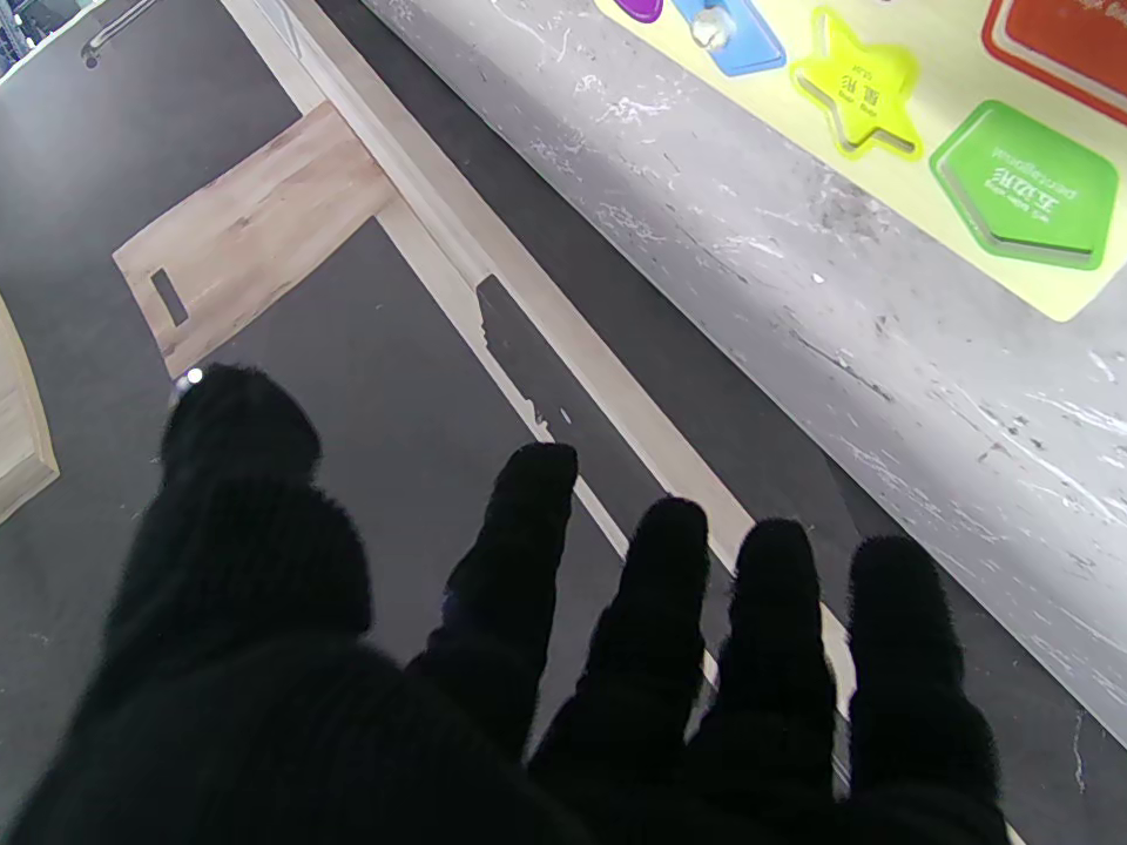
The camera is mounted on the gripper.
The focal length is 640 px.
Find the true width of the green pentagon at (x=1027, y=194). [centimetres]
4.6 centimetres
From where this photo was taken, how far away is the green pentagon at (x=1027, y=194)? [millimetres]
162 millimetres
